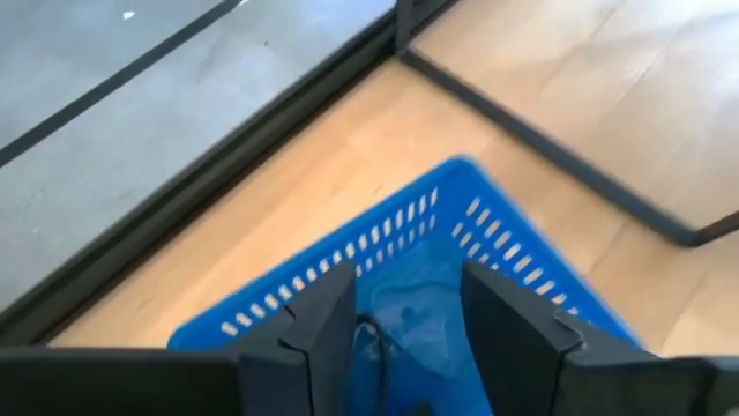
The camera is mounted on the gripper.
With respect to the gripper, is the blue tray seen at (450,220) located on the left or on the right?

Right.

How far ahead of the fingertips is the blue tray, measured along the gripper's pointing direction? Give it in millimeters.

93 millimetres.

